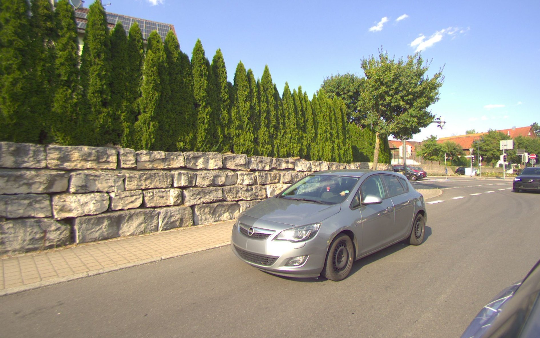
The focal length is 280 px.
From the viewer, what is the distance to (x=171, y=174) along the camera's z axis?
6991mm

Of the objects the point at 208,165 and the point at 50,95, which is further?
the point at 208,165

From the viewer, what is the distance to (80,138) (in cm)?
597

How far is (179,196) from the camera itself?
22.7 feet

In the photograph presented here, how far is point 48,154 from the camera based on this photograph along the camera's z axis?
5382 mm

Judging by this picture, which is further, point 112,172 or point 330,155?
point 330,155

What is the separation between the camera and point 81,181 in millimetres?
5577

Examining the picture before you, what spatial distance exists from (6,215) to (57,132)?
1.76 meters

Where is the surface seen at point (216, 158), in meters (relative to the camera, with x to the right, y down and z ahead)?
(-1.54, -0.30, 8.20)

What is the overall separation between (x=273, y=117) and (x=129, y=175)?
5.61m

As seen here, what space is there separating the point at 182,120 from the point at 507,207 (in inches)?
474

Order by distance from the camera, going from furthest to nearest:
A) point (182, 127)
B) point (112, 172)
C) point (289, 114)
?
point (289, 114), point (182, 127), point (112, 172)

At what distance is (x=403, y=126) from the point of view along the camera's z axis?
1551 centimetres

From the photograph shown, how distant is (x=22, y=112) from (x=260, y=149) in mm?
6286

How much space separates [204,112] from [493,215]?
372 inches

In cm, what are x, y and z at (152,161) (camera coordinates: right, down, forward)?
(-285, -18, 681)

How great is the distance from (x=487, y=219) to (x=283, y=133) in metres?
6.89

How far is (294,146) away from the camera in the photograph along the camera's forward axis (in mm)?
11094

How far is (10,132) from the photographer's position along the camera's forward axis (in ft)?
16.9

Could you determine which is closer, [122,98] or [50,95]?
[50,95]

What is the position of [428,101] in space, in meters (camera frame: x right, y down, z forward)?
(8.51, -3.49, 15.29)

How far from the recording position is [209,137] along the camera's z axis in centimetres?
835

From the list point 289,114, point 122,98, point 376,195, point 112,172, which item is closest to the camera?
point 376,195
